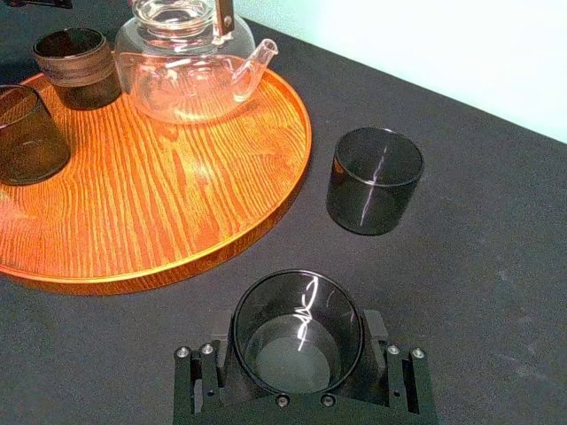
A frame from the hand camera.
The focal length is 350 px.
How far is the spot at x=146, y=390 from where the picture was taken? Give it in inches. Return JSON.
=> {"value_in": 8.1}
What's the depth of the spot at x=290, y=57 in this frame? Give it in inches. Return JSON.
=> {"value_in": 18.3}
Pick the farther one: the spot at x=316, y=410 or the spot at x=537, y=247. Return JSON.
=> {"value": "spot at x=537, y=247"}
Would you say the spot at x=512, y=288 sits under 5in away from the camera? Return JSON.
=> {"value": false}
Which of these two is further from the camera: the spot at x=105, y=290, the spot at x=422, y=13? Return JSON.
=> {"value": "spot at x=422, y=13"}
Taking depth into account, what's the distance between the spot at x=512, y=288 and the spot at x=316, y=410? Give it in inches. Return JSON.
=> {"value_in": 8.0}
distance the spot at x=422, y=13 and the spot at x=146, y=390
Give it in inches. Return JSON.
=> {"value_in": 17.4}
